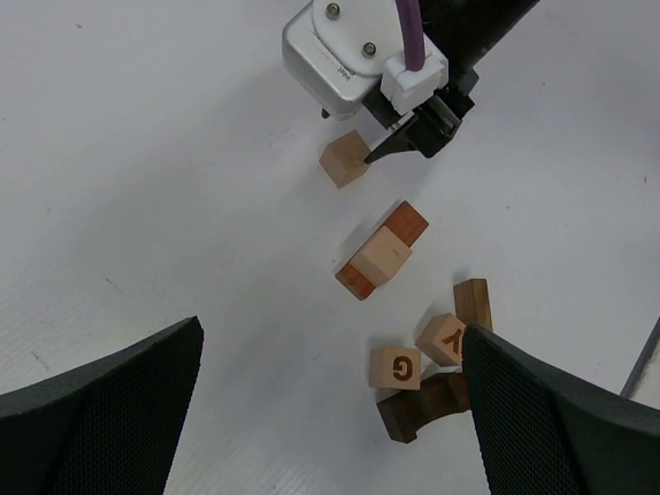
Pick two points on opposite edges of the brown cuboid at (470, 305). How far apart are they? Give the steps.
Physical size: about 2.8 cm
Edges: (456, 307), (489, 303)
Size in pixels = sqrt((489 - 456)^2 + (307 - 303)^2) = 33 px
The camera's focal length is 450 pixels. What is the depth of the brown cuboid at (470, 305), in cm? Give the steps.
Depth = focal length * physical size / size in pixels = 450 * 2.8 / 33 = 38.2 cm
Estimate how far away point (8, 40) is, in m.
0.329
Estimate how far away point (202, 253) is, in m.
0.334
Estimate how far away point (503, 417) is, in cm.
10.8
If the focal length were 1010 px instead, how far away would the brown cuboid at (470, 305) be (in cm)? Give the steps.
Depth = focal length * physical size / size in pixels = 1010 * 2.8 / 33 = 85.7 cm
